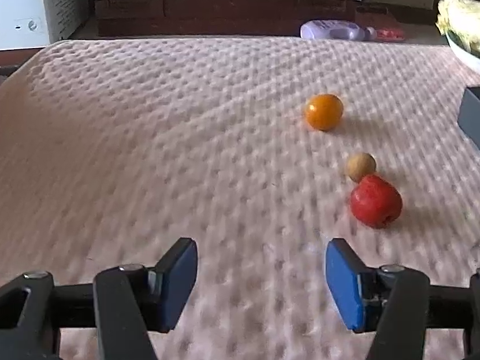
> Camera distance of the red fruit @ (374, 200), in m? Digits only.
0.278
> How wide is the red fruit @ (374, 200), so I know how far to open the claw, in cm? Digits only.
3.6
